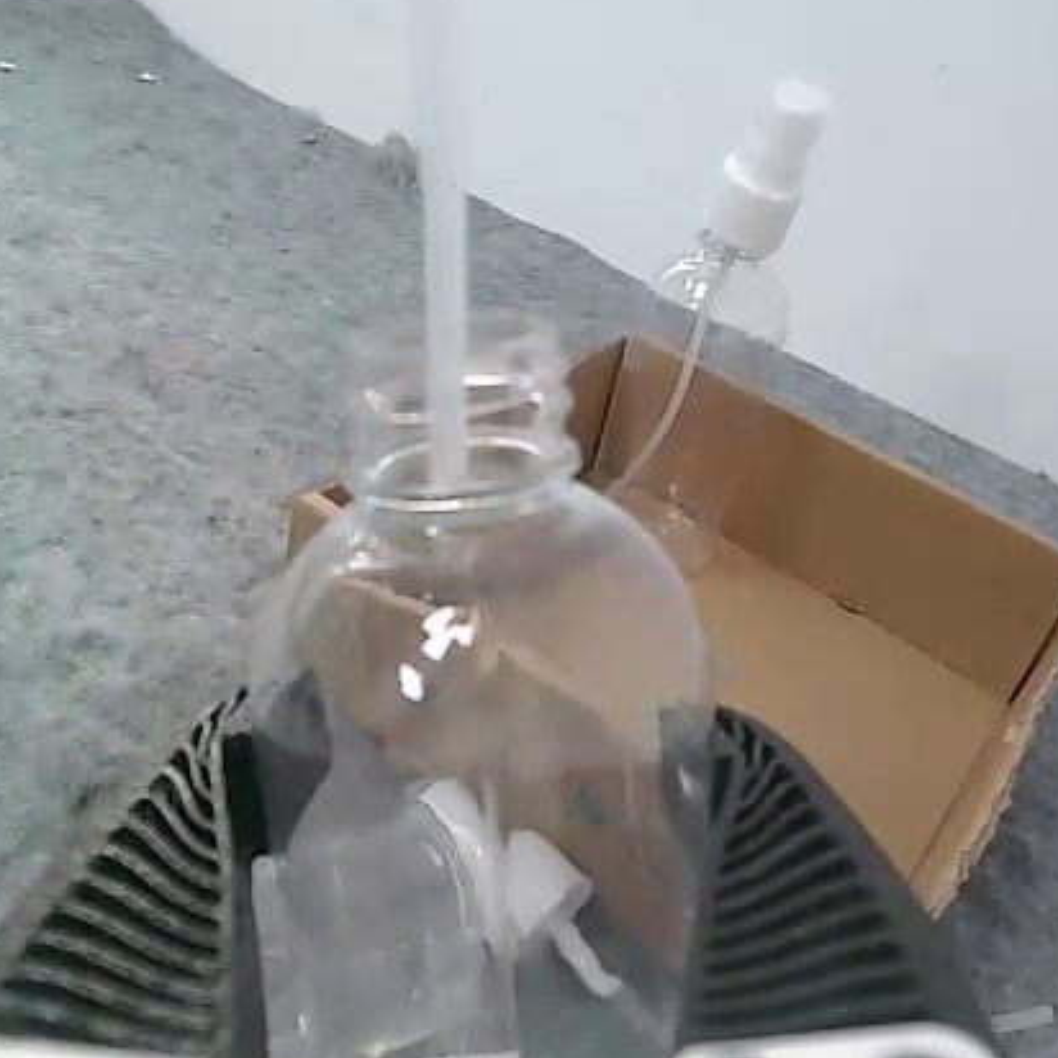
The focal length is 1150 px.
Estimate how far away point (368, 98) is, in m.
0.599
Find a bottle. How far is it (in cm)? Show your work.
Position in the image: (486, 635)
Opposite edges: (252, 708), (708, 684)
Apparent size = sqrt((708 - 252)^2 + (708 - 684)^2) = 457 px
Physical size ≈ 4.5 cm
Distance = focal length * physical size / apparent size = 1150 * 4.5 / 457 = 11.3 cm
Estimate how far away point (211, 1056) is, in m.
0.081
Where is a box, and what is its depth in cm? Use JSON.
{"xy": [897, 627], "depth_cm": 36.5}
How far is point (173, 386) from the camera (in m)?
0.387
